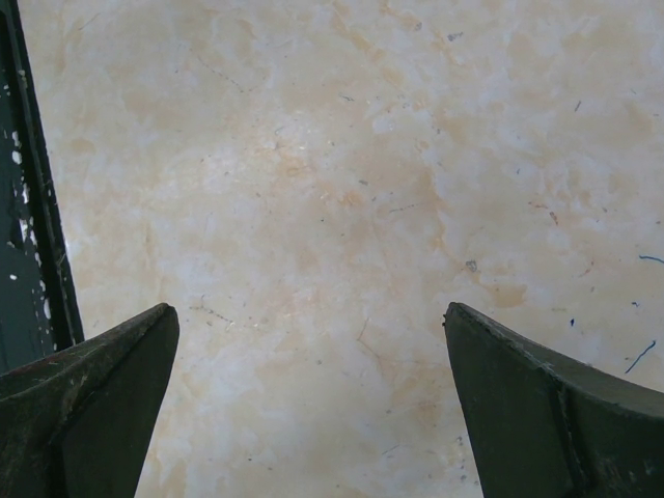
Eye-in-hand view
measured depth of the surface at (322, 449) (inches): 10.7
measured depth of the surface at (164, 171) (inches): 12.7
measured depth of the surface at (90, 35) (inches): 13.9
measured depth of the surface at (236, 405) (inches): 11.2
